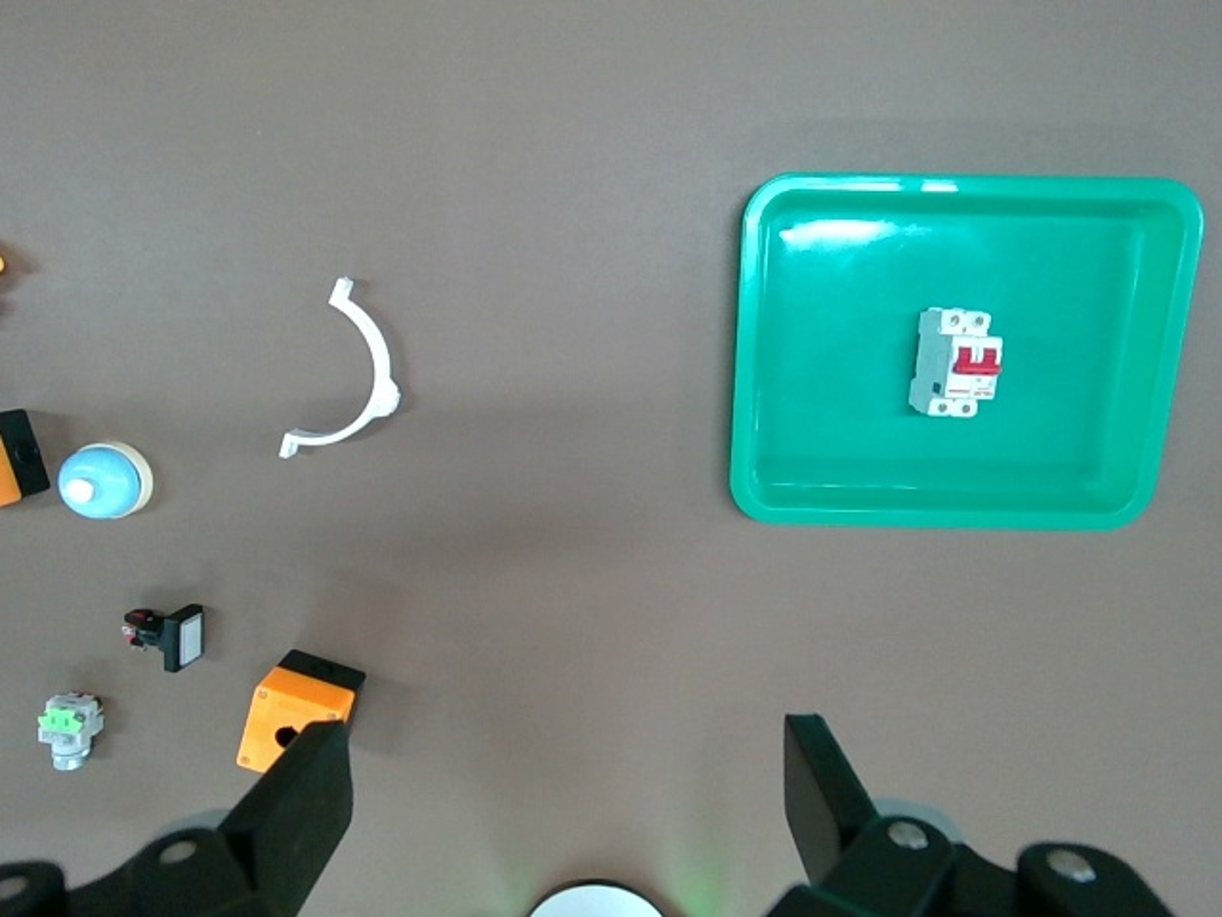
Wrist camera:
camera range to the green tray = 56.0 cm
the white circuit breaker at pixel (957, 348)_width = 6.1 cm
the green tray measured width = 32.9 cm
